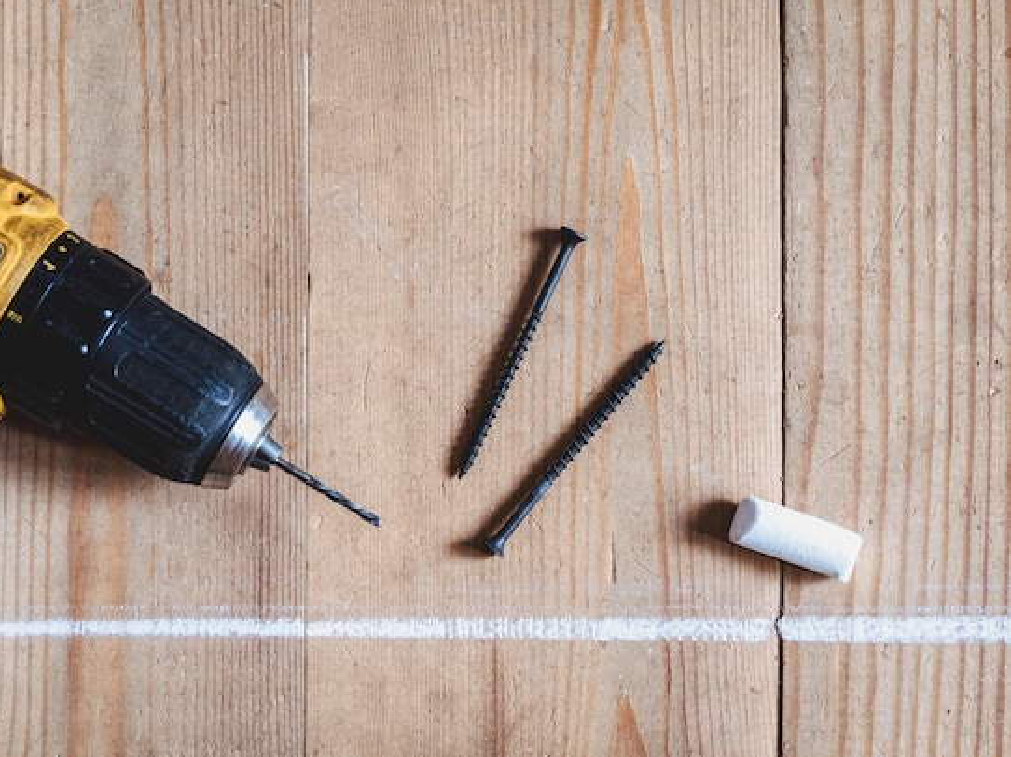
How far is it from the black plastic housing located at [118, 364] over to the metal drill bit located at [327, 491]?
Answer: 9.2 cm
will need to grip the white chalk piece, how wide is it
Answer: 1.8 cm
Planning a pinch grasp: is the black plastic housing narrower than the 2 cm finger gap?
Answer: No
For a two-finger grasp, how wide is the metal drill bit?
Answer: 0.4 cm
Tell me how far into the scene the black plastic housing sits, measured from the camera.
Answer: 53.1 cm
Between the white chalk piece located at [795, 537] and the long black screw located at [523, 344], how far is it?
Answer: 11.6 cm
